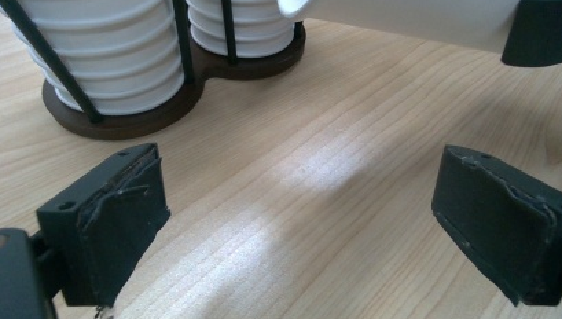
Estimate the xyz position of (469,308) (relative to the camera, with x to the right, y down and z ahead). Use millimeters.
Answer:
(92, 73, 145)

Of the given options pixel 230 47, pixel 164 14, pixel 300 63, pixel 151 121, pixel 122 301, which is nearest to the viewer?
pixel 122 301

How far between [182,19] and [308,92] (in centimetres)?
10.2

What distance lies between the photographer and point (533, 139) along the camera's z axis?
0.712 feet

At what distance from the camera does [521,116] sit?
0.760 ft

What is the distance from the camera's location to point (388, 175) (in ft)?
0.62

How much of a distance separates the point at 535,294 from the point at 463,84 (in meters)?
0.24

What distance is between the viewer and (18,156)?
17.8 cm

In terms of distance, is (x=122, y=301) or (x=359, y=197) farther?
(x=359, y=197)

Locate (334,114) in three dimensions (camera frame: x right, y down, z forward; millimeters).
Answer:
(39, -33, 218)

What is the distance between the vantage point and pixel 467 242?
0.07 meters

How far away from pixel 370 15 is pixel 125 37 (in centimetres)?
12.4

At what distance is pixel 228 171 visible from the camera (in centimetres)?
18.3

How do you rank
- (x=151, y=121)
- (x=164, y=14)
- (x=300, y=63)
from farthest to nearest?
(x=300, y=63), (x=151, y=121), (x=164, y=14)

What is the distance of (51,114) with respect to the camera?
20.0 cm

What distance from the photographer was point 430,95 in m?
0.24

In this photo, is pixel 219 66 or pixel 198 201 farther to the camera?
pixel 219 66

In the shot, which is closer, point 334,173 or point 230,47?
point 334,173

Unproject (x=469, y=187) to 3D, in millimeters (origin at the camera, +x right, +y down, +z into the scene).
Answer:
(43, 6, 68)

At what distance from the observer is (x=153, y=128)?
192 mm

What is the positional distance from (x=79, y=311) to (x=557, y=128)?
0.33 meters

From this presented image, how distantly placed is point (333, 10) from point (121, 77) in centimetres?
12.8

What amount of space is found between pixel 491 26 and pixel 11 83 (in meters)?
0.29
